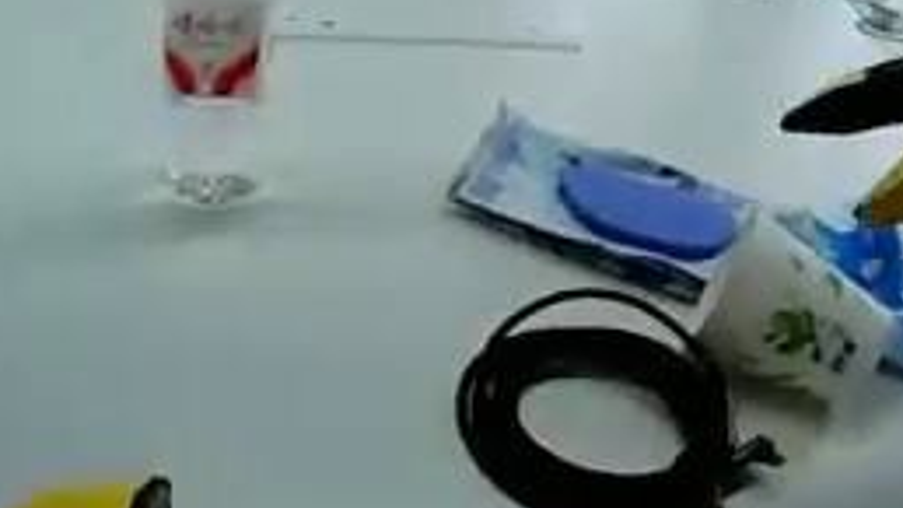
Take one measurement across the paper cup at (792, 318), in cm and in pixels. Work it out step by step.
True size: about 6.1 cm
Edge pixels: (747, 374), (834, 268)
Apparent size = sqrt((834 - 747)^2 + (374 - 268)^2) = 137 px
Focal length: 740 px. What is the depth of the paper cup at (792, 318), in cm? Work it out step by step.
Distance = focal length * true size / apparent size = 740 * 6.1 / 137 = 32.9 cm
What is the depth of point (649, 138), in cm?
55.0
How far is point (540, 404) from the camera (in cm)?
29.2
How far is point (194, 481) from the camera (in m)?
0.215
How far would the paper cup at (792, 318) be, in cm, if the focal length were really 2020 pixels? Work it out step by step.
Distance = focal length * true size / apparent size = 2020 * 6.1 / 137 = 89.9 cm
